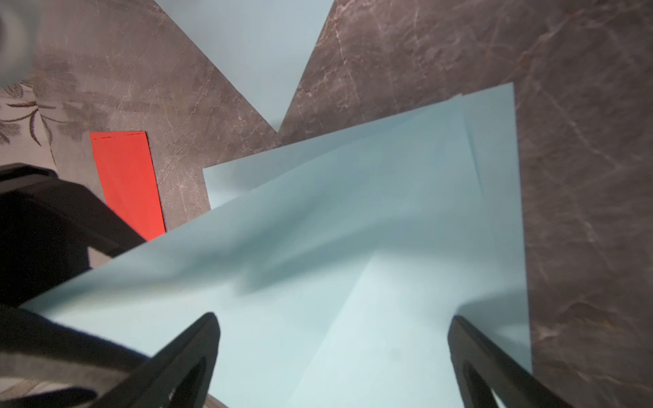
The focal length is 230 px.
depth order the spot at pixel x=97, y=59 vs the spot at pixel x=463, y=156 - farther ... the spot at pixel x=97, y=59
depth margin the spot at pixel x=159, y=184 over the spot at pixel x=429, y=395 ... 12.1 cm
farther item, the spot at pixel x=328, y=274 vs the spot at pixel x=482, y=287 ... the spot at pixel x=328, y=274
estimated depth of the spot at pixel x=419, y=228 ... 9.5 cm
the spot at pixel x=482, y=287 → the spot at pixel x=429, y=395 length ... 6.0 cm
